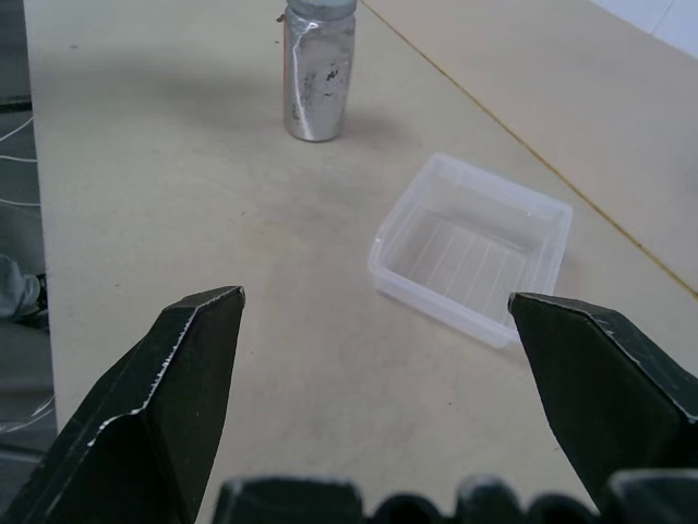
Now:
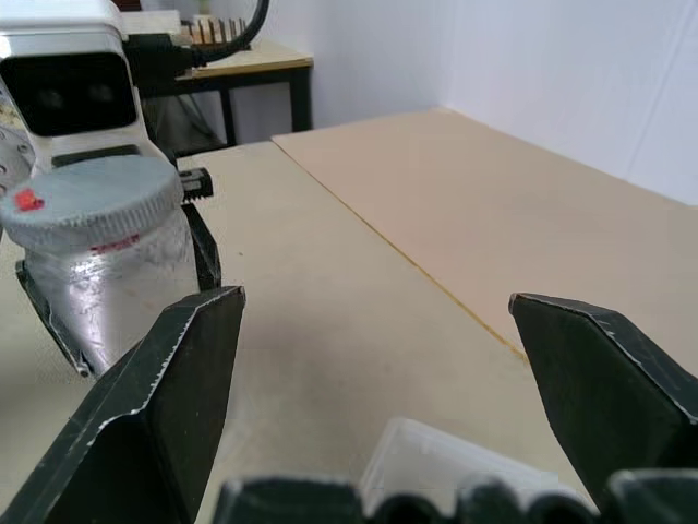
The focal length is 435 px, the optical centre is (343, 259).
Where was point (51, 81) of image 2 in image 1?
out of view
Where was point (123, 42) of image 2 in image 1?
out of view
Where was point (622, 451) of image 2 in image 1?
on the gripper
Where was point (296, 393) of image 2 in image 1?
[333, 171]
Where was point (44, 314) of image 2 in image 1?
moved
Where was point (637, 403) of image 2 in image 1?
on the gripper
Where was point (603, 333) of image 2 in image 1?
on the gripper
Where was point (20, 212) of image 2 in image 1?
out of view
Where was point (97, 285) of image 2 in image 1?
out of view
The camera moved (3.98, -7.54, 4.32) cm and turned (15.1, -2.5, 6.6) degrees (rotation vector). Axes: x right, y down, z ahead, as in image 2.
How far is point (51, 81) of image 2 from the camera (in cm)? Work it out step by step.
In image 1: out of view, so can't triangulate
Estimated depth: about 14.7 cm
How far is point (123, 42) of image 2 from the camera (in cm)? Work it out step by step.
In image 1: out of view, so can't triangulate
Estimated depth: about 16.0 cm
